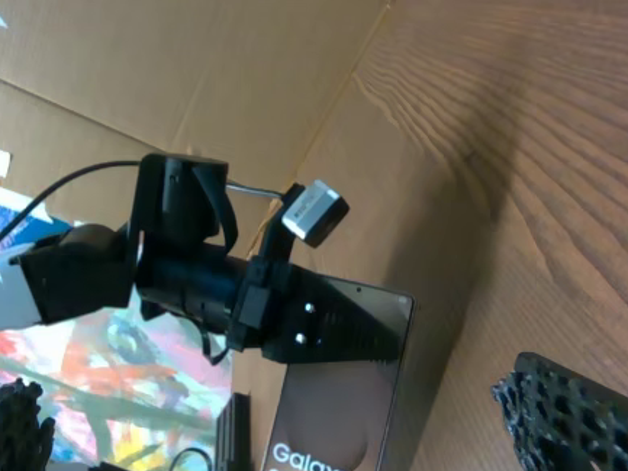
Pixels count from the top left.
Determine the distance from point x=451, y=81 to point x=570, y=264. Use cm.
roughly 25.6 cm

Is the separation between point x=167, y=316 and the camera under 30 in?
Nope.

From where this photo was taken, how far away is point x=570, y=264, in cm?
Roughly 27.1 cm from the viewpoint.

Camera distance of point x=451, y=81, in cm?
About 46.9 cm from the camera.

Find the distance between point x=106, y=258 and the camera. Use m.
Its depth is about 0.327 m.

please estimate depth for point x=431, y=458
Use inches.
Its depth is about 11.8 in.

